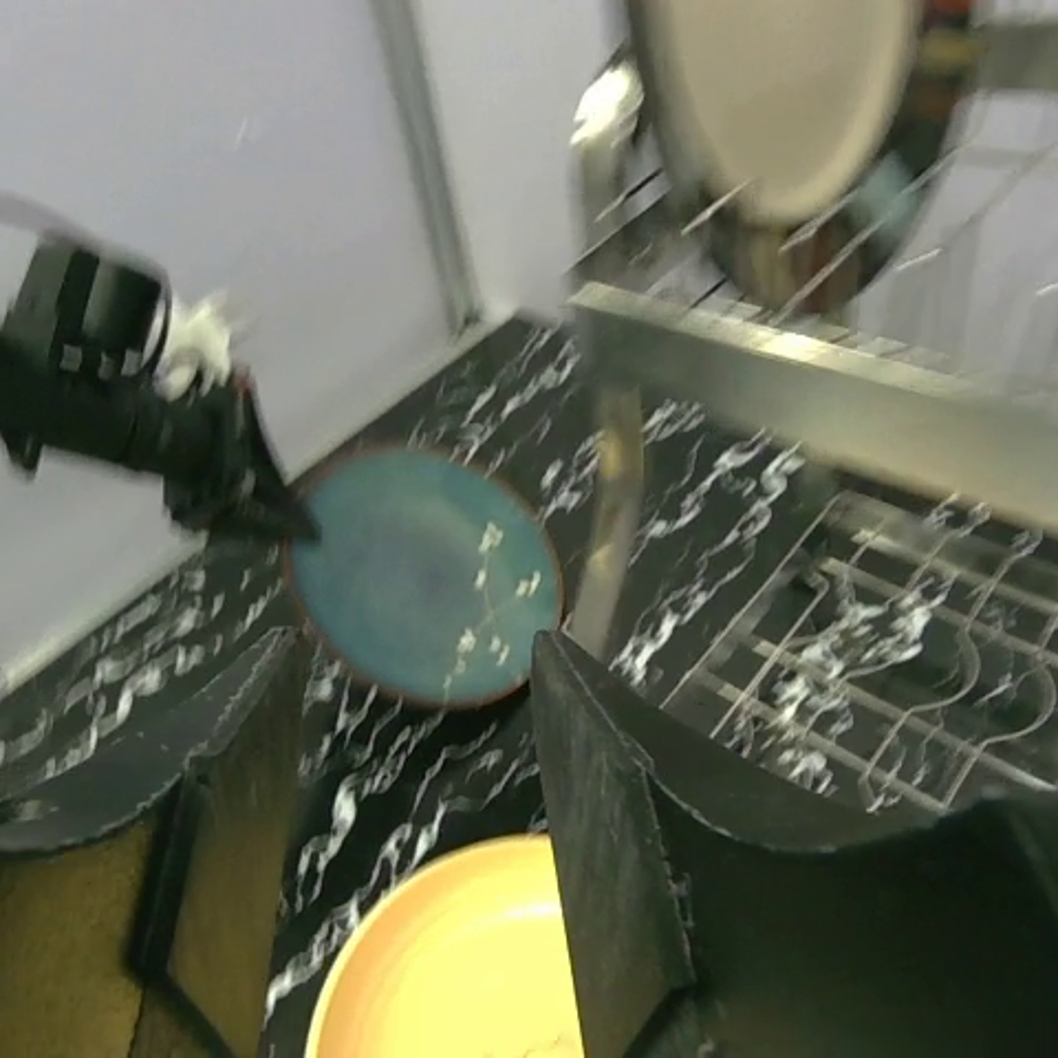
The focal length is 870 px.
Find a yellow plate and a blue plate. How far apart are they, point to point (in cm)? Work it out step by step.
Yellow plate: pixel (452, 970), depth ≈ 39.9 cm
Blue plate: pixel (428, 585), depth ≈ 62.9 cm
Offset in the image plane ≈ 16.7 cm
Depth offset = 62.9 − 39.9 = 23.0 cm
Straight-line distance = √(offset in the image plane² + depth offset²) = √(16.7² + 23.0²) = 28.4 cm
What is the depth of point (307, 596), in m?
0.605
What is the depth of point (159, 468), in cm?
52.1
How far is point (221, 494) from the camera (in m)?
0.545
